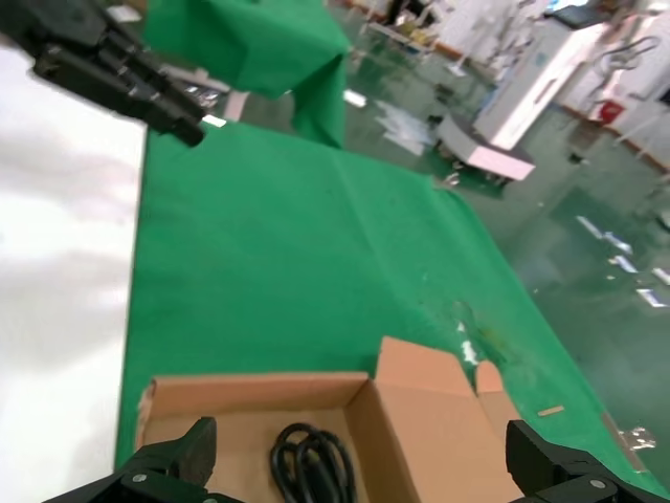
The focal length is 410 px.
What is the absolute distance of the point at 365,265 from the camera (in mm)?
542

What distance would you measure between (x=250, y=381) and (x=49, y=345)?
150mm

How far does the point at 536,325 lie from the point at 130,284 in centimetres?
54.9

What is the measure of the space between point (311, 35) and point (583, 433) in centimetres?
118.4

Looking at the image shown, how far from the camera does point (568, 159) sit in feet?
14.407

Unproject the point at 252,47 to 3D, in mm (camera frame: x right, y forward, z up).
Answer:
(-244, 1180, 598)

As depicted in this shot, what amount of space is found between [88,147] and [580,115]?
21.139 ft

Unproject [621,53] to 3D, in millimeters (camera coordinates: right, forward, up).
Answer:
(1782, 2543, 1255)

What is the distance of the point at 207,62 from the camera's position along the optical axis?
118.4 centimetres

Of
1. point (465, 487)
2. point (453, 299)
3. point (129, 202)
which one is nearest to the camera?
point (465, 487)

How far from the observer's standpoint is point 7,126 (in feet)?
1.382

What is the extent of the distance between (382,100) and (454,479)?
11.275 feet

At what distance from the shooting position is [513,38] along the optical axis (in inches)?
191.24

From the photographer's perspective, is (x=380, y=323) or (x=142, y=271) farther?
(x=380, y=323)

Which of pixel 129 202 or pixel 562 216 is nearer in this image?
pixel 129 202

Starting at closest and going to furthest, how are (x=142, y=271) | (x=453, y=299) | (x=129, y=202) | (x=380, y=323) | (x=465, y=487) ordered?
(x=465, y=487) → (x=142, y=271) → (x=129, y=202) → (x=380, y=323) → (x=453, y=299)

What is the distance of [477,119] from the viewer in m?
2.814

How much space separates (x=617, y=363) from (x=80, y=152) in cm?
249.6

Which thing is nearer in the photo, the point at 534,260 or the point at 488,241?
the point at 488,241

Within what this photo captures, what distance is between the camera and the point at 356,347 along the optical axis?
43.7cm

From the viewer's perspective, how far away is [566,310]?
2.262 meters

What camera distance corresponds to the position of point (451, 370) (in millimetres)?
449

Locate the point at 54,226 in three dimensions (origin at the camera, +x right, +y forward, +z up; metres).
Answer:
(-0.255, 0.367, 0.025)
